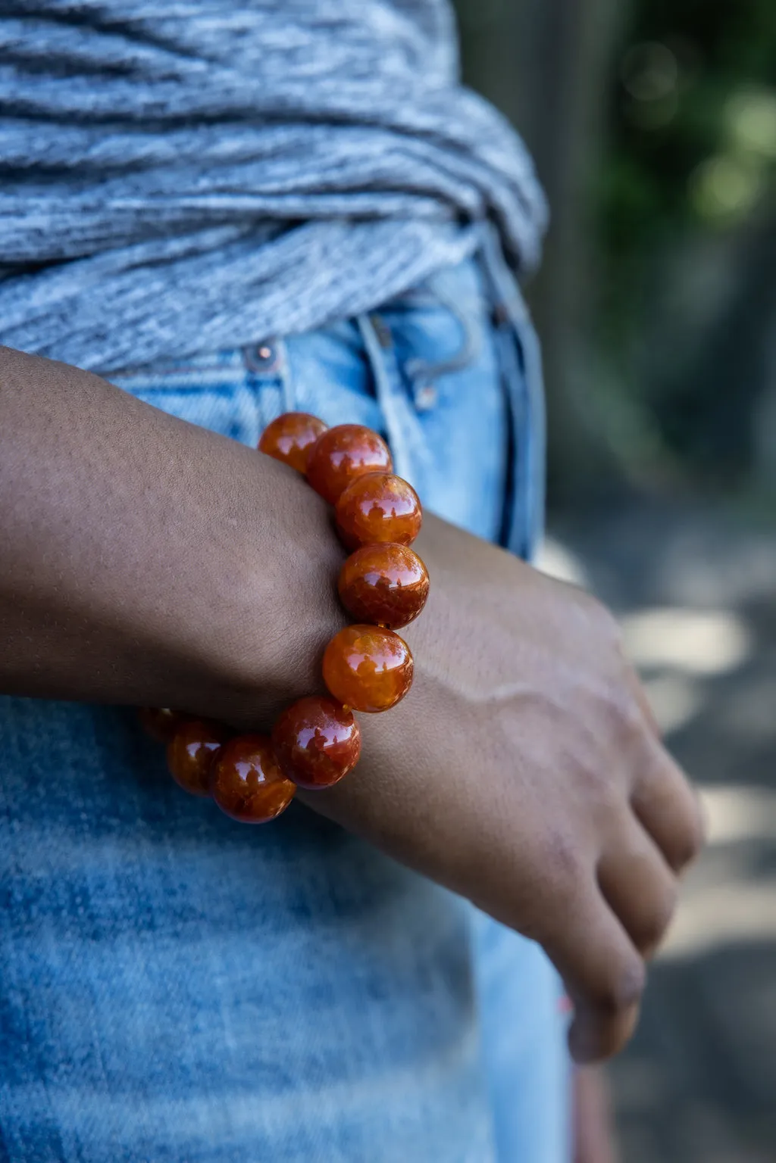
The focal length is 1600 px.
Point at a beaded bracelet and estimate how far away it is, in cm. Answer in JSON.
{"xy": [345, 656], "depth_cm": 33.7}
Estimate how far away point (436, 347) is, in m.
0.433
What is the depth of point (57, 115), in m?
0.368
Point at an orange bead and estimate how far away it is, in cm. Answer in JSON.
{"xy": [249, 781], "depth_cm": 34.6}
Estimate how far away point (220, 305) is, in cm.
38.2
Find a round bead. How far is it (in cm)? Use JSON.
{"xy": [317, 742], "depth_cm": 33.4}
